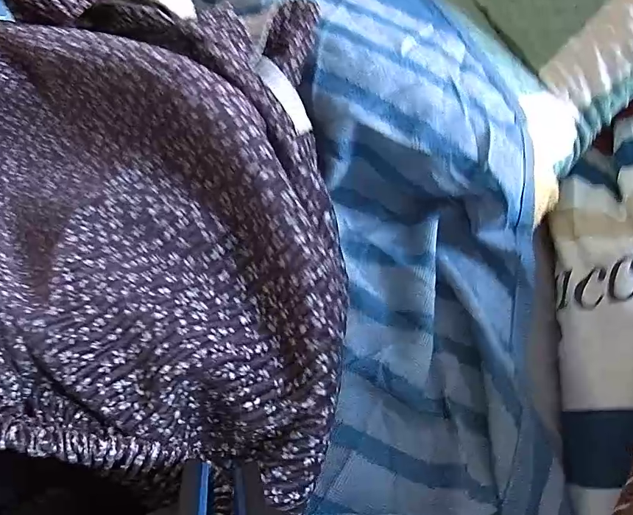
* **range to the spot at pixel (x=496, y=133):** 9.5 in
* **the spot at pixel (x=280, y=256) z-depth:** 5.5 in
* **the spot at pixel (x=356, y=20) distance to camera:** 9.4 in
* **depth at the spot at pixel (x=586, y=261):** 10.1 in
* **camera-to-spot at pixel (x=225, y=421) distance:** 4.8 in
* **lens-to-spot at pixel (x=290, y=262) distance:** 5.5 in
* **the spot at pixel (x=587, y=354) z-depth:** 8.8 in
